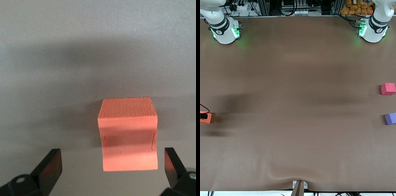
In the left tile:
Before approaching the orange block seen at column 128, row 133, how far must I move horizontally and vertically to be lined up? About 14 millimetres to the right and 11 millimetres up.
How far must the end effector move forward until its tips are level with the orange block seen at column 128, row 133? The orange block seen at column 128, row 133 is 18 millimetres ahead.
